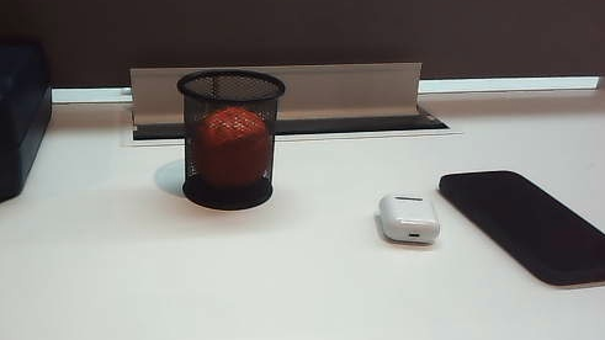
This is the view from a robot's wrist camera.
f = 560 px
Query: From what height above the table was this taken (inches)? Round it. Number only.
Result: 9
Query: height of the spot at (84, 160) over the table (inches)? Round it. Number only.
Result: 0
